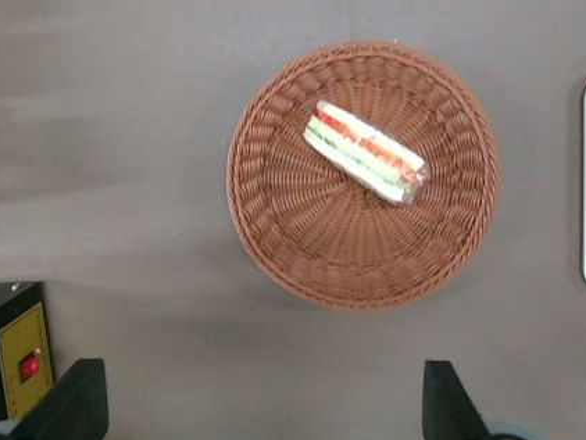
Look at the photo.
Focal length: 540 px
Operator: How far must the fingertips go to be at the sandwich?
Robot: 38.3 cm
